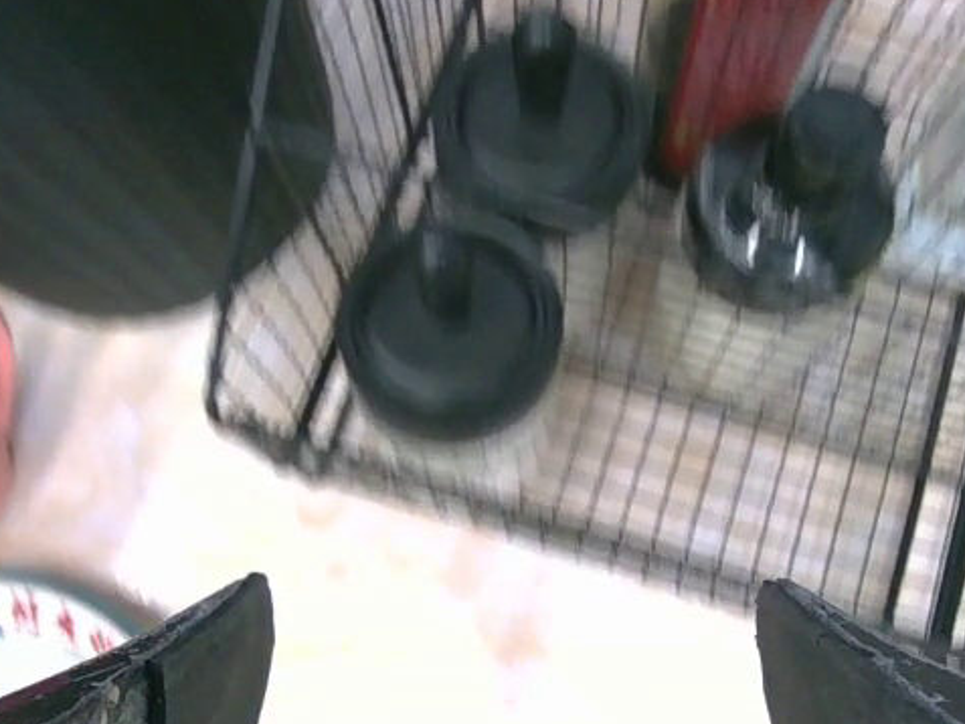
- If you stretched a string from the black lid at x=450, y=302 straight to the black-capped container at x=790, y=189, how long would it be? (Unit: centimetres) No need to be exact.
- 9 cm.
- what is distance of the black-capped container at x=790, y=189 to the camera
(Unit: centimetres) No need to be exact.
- 22 cm.
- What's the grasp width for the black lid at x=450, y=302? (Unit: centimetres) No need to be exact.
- 6 cm.
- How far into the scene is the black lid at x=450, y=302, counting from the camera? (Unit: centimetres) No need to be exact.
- 23 cm.
